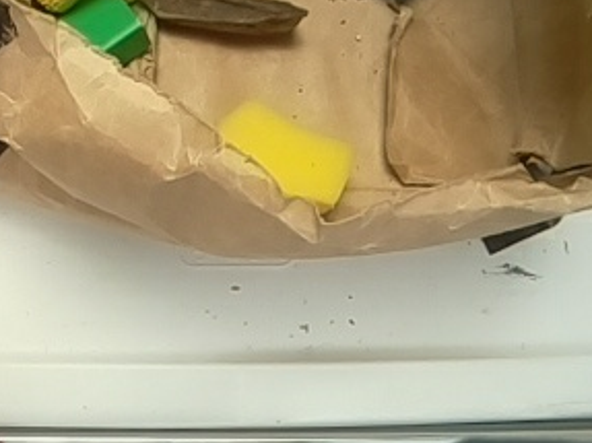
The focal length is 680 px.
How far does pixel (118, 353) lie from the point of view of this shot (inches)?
~10.6 inches
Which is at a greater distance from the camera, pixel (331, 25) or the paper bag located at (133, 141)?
pixel (331, 25)
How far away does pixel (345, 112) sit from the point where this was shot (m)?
~0.301 metres
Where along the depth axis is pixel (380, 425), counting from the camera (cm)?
~28.5 centimetres
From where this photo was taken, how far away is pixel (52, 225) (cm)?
~27.1 centimetres
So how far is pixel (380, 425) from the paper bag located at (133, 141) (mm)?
~177 millimetres
